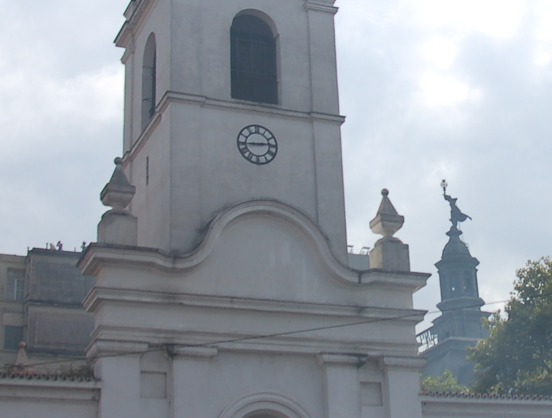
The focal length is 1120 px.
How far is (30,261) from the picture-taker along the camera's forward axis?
56214 millimetres

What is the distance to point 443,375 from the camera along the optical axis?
54.4 metres

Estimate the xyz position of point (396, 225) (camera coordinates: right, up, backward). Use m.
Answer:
(3.24, -0.45, -30.20)

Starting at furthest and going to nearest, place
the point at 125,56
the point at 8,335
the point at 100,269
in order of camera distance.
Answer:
the point at 8,335 > the point at 125,56 > the point at 100,269

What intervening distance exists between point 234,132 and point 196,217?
2781 mm

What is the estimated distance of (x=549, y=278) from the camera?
39.3 metres

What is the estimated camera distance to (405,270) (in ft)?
96.1

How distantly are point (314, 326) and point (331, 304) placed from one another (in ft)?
2.45

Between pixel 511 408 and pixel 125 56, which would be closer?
pixel 511 408

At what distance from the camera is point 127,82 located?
113 ft

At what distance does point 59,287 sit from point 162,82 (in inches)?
1101

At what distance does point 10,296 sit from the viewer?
56.1 m

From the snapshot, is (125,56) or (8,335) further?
(8,335)

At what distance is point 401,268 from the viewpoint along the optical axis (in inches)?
1162

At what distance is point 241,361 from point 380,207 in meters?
6.31

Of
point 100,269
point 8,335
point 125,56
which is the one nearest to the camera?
point 100,269

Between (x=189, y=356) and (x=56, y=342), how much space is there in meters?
30.5

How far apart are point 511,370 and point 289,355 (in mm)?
14958

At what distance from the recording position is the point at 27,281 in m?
56.0

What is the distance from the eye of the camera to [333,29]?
32.4 meters

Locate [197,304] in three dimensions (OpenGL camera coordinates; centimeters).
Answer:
(-187, -228, -2682)

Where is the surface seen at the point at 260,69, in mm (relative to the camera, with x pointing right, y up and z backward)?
(-438, 3987, -31672)

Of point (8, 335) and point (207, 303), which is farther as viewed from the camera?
point (8, 335)
